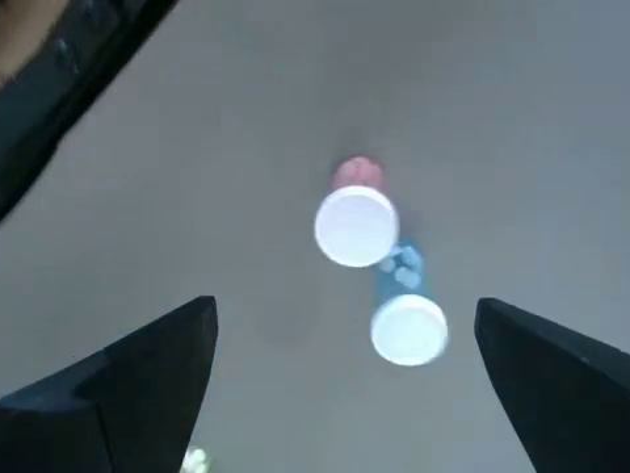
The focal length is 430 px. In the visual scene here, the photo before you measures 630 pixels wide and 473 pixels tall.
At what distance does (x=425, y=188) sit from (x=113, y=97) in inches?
5.68

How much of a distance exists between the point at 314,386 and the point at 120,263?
127mm

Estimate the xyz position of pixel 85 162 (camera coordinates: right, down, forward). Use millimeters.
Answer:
(-107, -35, 197)

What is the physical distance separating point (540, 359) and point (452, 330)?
144 mm

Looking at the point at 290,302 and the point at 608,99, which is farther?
the point at 290,302

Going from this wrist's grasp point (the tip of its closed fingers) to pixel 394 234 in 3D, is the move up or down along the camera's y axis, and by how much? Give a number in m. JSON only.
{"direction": "up", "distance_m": 0.021}

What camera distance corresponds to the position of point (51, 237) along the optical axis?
215 millimetres

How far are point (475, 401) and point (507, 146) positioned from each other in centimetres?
14.2

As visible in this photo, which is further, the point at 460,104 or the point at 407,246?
the point at 407,246

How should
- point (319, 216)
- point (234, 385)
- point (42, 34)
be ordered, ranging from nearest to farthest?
point (319, 216) → point (42, 34) → point (234, 385)

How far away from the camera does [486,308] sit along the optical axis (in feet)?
0.333

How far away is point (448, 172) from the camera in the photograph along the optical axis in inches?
7.42

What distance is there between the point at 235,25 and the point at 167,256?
114 mm

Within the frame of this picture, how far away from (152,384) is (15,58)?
0.174m

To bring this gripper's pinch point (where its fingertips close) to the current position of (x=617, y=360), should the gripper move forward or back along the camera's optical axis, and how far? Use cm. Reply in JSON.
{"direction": "back", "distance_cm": 3.8}

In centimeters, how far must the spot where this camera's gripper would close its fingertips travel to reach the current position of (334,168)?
9.6

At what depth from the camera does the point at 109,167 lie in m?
0.198

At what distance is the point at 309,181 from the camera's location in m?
0.195

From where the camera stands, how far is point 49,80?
16.6 centimetres

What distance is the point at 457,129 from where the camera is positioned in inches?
7.13

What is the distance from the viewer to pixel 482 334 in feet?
0.341

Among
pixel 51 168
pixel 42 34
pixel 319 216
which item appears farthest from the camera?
pixel 51 168

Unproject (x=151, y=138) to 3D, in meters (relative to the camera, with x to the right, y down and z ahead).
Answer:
(-0.074, -0.044, 0.192)

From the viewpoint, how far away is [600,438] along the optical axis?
6.7 centimetres

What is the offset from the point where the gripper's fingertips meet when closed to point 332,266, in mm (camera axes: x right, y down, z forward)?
(0, -5, 102)

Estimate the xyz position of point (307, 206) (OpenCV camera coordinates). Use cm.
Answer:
(-0.3, -1.4, 20.0)

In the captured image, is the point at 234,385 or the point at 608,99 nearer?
the point at 608,99
